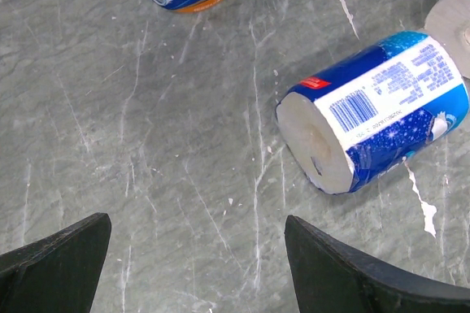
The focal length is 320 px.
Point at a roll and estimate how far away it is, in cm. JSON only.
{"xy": [359, 117], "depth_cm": 23.1}
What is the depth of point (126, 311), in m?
0.32
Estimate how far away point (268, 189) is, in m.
0.33
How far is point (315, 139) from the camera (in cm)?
26.7
